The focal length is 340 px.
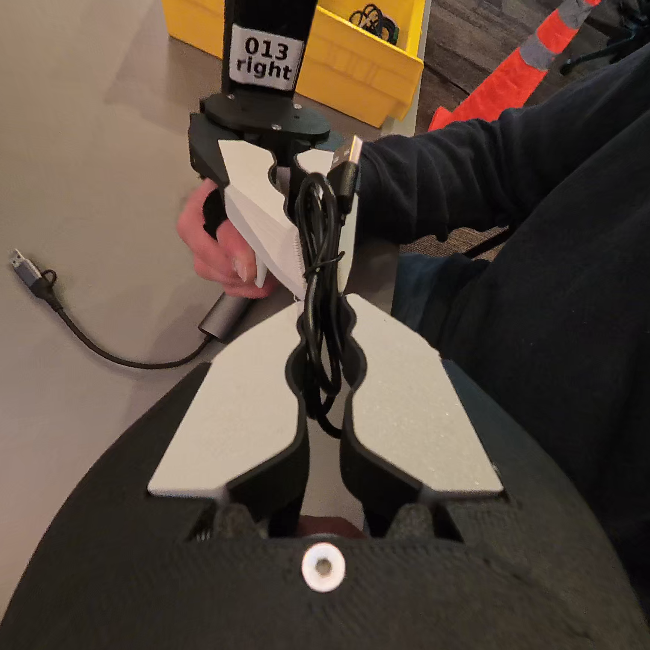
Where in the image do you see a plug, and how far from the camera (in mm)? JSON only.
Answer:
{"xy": [22, 264], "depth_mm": 280}

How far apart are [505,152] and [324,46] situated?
22.3cm

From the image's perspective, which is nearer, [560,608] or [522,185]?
[560,608]

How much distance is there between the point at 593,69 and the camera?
2.06m

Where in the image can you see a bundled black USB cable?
(317, 238)

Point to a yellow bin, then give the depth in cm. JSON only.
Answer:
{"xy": [364, 64], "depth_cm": 37.6}

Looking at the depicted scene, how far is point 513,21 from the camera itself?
1.96 metres

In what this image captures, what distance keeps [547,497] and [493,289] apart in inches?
12.63

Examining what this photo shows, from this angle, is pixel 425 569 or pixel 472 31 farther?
pixel 472 31

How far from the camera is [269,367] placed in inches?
3.59

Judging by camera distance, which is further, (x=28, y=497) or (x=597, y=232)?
(x=597, y=232)

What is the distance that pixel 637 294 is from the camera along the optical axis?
0.812 ft

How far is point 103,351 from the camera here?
28.6 cm

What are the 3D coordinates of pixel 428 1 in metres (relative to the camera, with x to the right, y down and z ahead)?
(0.164, -0.517, 0.558)

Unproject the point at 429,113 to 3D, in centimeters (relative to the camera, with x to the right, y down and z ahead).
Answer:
(46.4, -94.0, 154.5)

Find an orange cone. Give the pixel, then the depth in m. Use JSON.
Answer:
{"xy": [560, 29], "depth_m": 1.025}

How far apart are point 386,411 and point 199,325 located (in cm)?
26.6

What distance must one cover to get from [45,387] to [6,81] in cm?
29.2

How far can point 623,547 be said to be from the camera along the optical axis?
237 millimetres

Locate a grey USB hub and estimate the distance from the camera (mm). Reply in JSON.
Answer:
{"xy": [226, 313], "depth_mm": 317}

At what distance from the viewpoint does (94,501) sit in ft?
0.20

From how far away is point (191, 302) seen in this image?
1.068 feet
